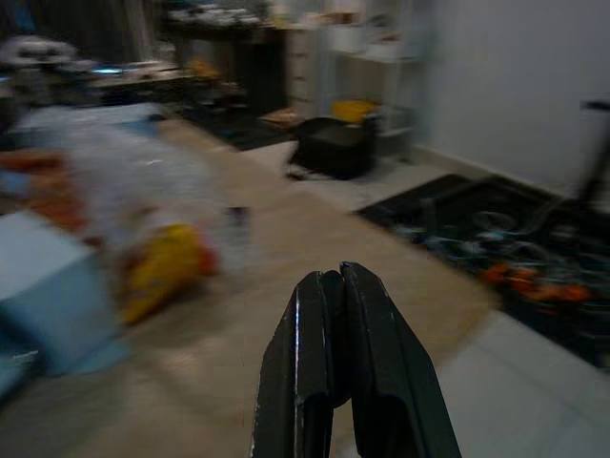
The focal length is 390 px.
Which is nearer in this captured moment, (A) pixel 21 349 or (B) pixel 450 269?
(A) pixel 21 349

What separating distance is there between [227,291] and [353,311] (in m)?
0.238

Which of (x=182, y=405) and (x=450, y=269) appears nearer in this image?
(x=182, y=405)

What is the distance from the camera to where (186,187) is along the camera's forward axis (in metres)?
0.301

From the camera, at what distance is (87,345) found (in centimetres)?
23.7

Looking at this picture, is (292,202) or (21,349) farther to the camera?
(292,202)

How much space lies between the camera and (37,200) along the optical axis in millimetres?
340

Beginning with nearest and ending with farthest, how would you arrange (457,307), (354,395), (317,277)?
(354,395) < (317,277) < (457,307)

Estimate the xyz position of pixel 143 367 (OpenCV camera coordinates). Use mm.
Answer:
(-102, 92, 247)

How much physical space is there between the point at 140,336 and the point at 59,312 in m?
0.062

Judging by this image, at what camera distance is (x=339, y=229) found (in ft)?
1.259

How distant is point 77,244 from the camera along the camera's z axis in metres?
0.240

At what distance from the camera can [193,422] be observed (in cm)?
21.5

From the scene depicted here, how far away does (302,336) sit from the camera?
0.074 m

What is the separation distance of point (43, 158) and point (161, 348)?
22.8cm

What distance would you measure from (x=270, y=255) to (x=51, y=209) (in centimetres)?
19.0

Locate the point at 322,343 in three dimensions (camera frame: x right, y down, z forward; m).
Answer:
(0.003, 0.022, 0.072)

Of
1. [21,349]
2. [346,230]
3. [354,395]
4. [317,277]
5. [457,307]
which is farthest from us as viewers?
[346,230]

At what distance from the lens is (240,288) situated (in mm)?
308

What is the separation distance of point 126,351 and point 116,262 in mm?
59

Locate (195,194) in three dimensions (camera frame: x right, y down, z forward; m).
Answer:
(-0.084, -0.022, 0.301)

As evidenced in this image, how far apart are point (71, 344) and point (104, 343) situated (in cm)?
1.9

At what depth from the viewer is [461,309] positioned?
285 millimetres
